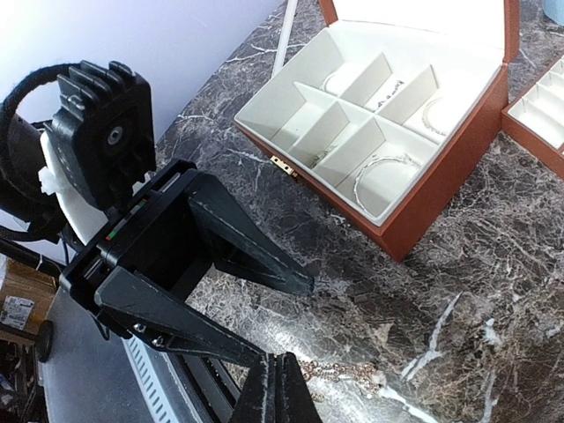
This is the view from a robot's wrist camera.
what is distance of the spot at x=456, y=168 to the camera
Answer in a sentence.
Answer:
The spot at x=456, y=168 has a depth from the camera of 18.9 cm.
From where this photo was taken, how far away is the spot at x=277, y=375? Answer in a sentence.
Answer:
The photo places the spot at x=277, y=375 at a depth of 8.0 cm.
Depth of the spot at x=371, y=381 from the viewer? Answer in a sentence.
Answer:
The camera is separated from the spot at x=371, y=381 by 18.7 cm.
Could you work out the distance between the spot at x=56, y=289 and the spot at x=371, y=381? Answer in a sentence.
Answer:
The direct distance between the spot at x=56, y=289 and the spot at x=371, y=381 works out to 77.8 cm.
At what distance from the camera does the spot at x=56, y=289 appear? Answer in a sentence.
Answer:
The spot at x=56, y=289 has a depth from the camera of 63.0 cm.
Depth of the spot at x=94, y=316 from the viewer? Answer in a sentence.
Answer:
Looking through the camera, the spot at x=94, y=316 is about 12.7 cm away.
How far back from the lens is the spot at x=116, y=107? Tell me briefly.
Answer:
The depth of the spot at x=116, y=107 is 8.3 cm.
